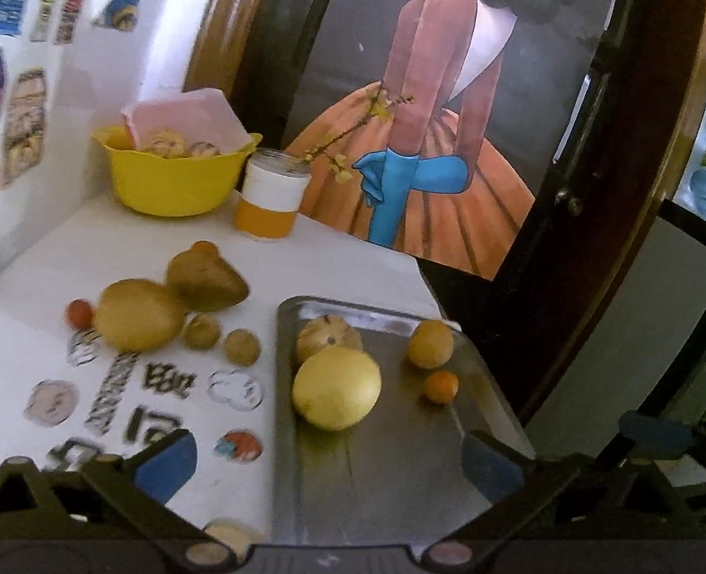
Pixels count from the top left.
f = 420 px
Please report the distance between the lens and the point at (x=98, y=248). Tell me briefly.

The z-distance from the camera to the point at (x=98, y=248) is 14.8 inches.

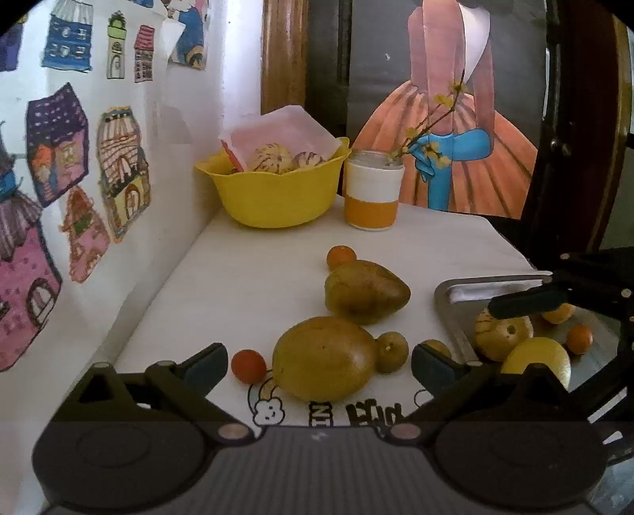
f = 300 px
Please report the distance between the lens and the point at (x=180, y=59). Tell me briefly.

The z-distance from the camera to the point at (x=180, y=59) is 9.8 inches.

